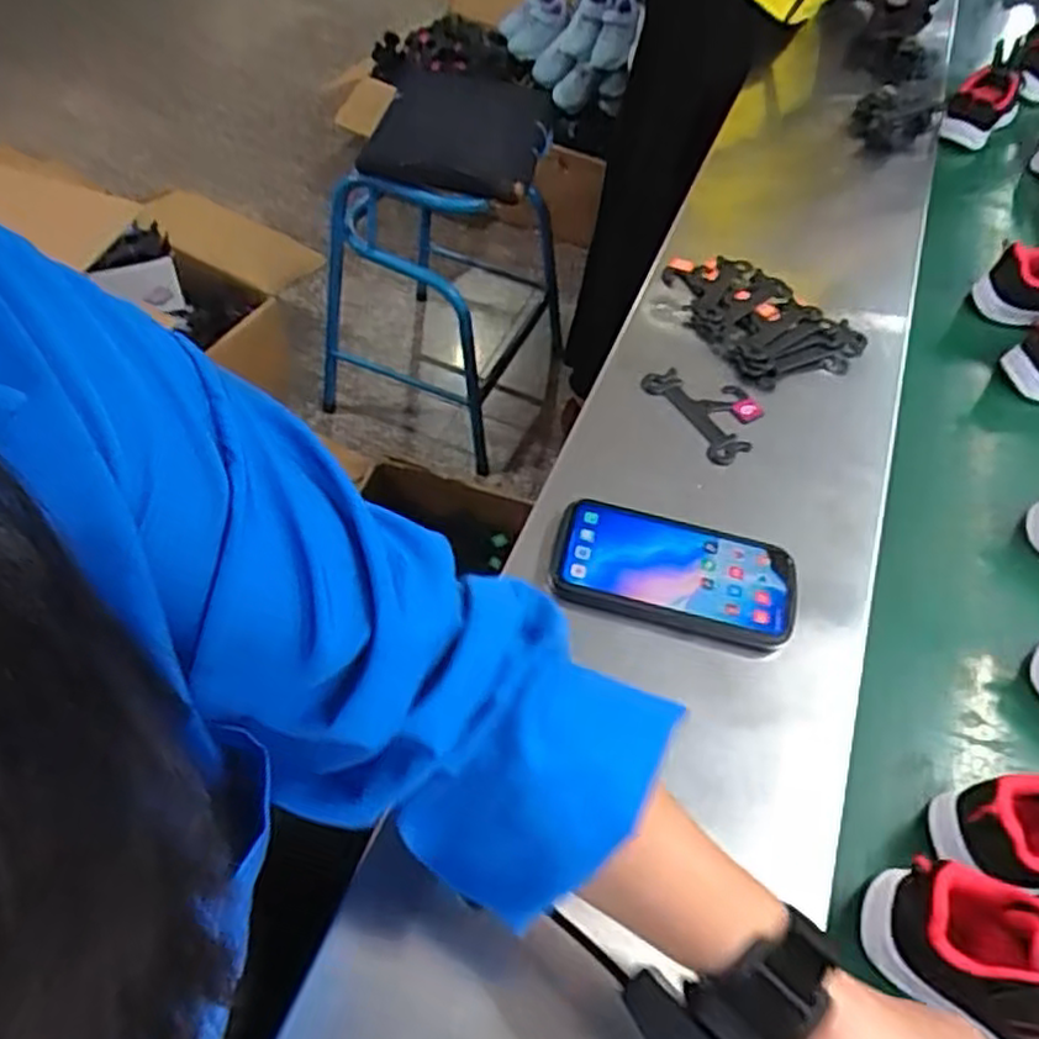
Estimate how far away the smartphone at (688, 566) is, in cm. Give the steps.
Edge pixels: (555, 542), (796, 608)
True size across the line of sight ~ 17.2 cm
Size in pixels = sqrt((796 - 555)**2 + (608 - 542)**2) = 250 px
Focal length ~ 830 px
Distance = focal length * true size / size in pixels = 830 * 17.2 / 250 = 57.1 cm
